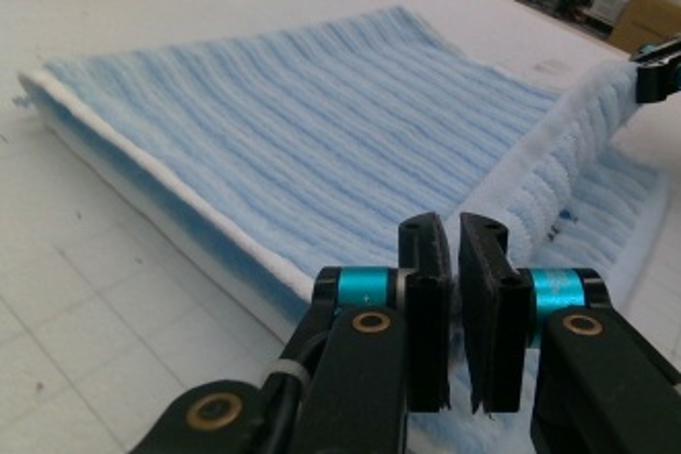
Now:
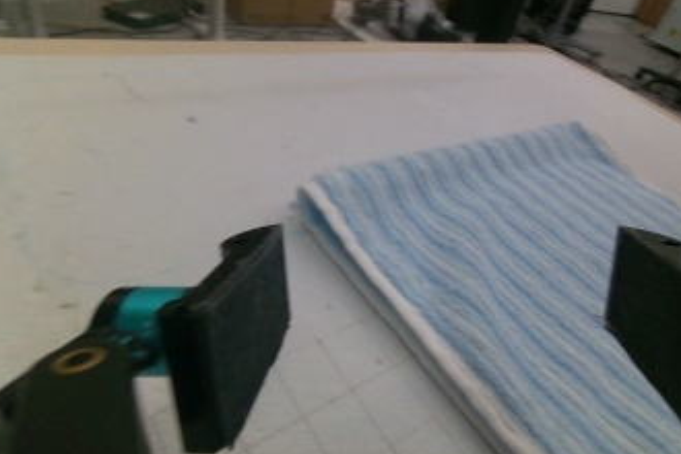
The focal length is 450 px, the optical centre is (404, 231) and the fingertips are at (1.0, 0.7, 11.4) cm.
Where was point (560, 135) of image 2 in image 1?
[380, 20]
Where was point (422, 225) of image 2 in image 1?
[190, 108]
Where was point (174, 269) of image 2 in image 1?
out of view
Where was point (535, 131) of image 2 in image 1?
[351, 18]
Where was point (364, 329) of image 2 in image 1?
[123, 232]
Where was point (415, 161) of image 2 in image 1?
[191, 50]
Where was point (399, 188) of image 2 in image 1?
[164, 73]
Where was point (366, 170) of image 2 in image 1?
[119, 57]
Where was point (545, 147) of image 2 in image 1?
[362, 33]
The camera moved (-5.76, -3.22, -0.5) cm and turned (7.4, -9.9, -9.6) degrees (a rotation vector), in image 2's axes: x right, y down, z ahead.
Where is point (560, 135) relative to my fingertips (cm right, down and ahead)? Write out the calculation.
Same point in image 1: (380, 20)
Lens distortion: small
Corrected for the turn = (380, 20) rotated by (-7.4, 9.9, 9.6) degrees = (487, 90)
Shift in x = 487 − 560 = -73 px
Pixels from centre = 487 − 404 = 83 px
Depth = (focal length × move right − pixels from centre × move ahead) / shift = (450 × (-5.76) − 83 × (-0.5)) / (-73) = (-2592 − (-41.5)) / (-73) = -2550.5 / (-73) = 34.9 cm
Right of the camera = (x − centre x) × depth / focal length = (560 − 404) × 34.9 / 450 = 12.1 cm
Down from the camera = (y − centre y) × depth / focal length = (135 − 231) × 34.9 / 450 = -7.4 cm
Offset = (right, down, depth) − fingertips = (12.1, -7.4, 34.9) − (1.0, 0.7, 11.4) = (11.1, -8.1, 23.5) cm
If I closed now, would that point be between the fingertips? no
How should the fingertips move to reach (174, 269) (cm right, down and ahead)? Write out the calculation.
Same point in image 1: out of view, so can't triangulate
Depth ≈ 18.0 cm
Right of the camera = (x − centre x) × depth / focal length = (174 − 404) × 18.0 / 450 = -9.2 cm
Down from the camera = (y − centre y) × depth / focal length = (269 − 231) × 18.0 / 450 = 1.5 cm
Offset = (right, down, depth) − fingertips = (-9.2, 1.5, 18.0) − (1.0, 0.7, 11.4) = (-10.2, 0.8, 6.6) cm
If I closed now, would that point be between the fingertips? no
